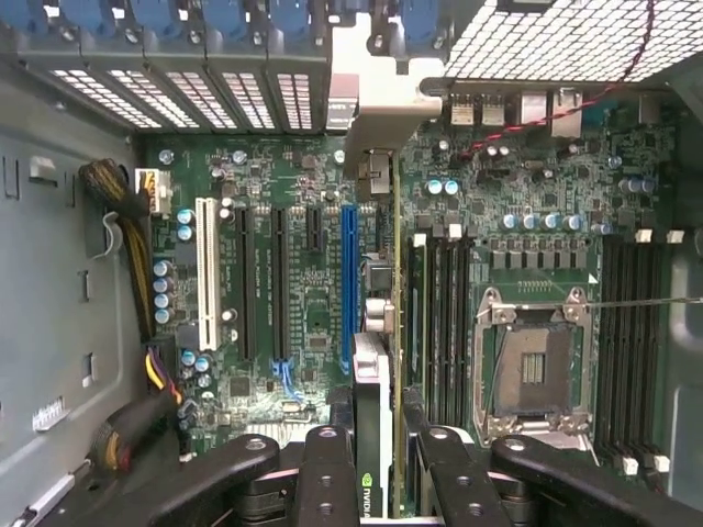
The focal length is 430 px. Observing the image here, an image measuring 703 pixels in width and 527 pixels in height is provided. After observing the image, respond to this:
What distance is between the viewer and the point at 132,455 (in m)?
0.200

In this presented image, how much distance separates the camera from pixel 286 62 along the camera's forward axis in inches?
5.81

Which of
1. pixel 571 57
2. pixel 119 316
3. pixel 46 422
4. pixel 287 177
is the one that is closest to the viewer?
pixel 46 422

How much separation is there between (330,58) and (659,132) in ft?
0.774

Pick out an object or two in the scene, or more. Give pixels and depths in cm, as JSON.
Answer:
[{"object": "gpu", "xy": [374, 439], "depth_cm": 13.4}, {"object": "motherboard", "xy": [286, 197], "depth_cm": 25.4}]

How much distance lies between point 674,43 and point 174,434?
0.991 ft

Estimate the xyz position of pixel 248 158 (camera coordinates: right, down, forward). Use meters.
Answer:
(-0.059, -0.064, 0.251)

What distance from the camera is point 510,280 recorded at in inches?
10.51

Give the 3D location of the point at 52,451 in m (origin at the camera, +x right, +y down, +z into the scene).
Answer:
(-0.117, 0.072, 0.168)

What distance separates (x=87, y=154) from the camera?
19.7cm

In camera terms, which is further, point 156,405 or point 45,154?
point 156,405

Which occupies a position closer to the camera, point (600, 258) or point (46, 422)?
point (46, 422)

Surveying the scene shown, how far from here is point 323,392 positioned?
264 millimetres

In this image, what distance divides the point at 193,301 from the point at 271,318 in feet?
0.154

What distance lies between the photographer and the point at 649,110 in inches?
9.50

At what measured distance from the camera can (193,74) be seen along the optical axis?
0.158 m

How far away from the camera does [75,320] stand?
18.6 centimetres

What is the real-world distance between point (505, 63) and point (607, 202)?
4.87 inches
